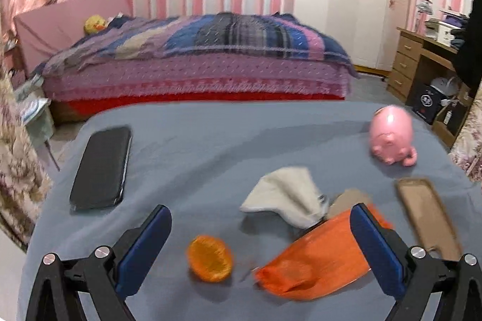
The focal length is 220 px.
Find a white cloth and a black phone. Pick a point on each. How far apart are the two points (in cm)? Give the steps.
White cloth: pixel (288, 191), depth ≈ 23.4 cm
Black phone: pixel (98, 184), depth ≈ 21.8 cm
Difference in the image plane ≈ 23.2 cm
Depth difference = 23.4 - 21.8 = 1.6 cm
Distance = sqrt(difference in the image plane^2 + depth difference^2) = sqrt(23.2^2 + 1.6^2) = 23.3 cm
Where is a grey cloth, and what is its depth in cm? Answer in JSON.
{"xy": [197, 160], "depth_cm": 27.4}
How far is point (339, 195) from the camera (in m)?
0.225
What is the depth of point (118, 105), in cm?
112.3
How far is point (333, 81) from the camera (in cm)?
113.9
